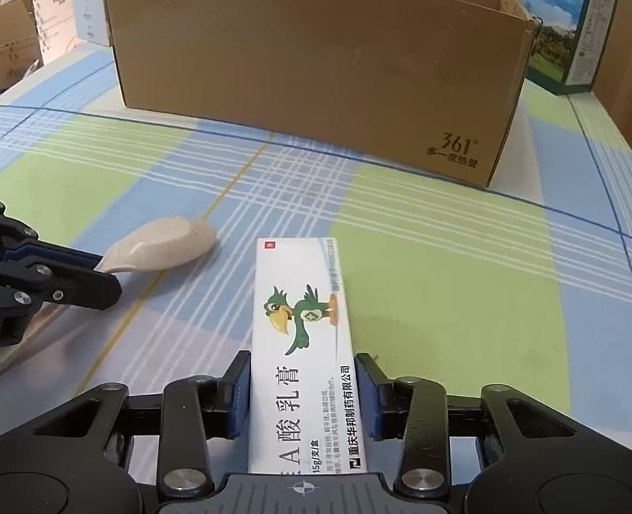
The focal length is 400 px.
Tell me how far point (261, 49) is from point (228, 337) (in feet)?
0.667

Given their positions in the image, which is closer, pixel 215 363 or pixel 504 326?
pixel 215 363

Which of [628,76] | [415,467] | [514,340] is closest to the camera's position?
[415,467]

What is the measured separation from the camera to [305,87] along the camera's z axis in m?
0.276

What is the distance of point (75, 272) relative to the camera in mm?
159

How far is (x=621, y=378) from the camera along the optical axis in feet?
0.565

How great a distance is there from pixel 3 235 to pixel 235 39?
0.209 metres

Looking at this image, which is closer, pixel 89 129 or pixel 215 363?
pixel 215 363

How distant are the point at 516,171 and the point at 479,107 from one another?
90mm

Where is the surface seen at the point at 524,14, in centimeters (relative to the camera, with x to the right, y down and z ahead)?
(14.1, -16.3, 21.1)

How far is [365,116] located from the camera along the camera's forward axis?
27.6 centimetres

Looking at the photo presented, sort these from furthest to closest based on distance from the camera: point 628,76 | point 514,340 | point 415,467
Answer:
point 628,76 → point 514,340 → point 415,467

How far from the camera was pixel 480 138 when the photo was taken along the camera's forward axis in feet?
0.831

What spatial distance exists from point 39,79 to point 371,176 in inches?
18.68

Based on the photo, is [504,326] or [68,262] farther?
[504,326]

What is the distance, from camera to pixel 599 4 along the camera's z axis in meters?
0.359

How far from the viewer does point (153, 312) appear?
19.1 cm

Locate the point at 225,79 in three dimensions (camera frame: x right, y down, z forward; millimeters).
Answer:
(-71, -140, 293)

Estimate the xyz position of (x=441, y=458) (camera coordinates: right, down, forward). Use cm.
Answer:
(2.2, 3.5, 6.3)

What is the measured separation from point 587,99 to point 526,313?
467 millimetres

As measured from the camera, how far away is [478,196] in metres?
0.275

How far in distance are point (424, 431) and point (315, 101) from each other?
0.843 feet

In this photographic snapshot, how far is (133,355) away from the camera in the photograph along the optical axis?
17.2 cm
